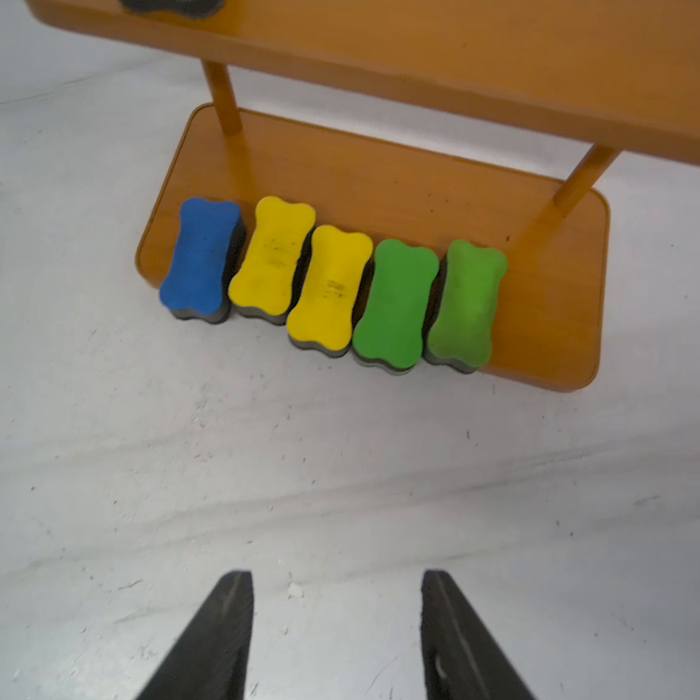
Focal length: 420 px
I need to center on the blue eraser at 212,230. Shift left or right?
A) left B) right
A
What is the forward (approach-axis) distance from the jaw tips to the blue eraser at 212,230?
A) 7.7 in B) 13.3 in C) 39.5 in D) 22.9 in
A
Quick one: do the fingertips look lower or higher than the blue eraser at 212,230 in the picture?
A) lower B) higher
A
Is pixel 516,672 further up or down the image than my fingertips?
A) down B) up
A
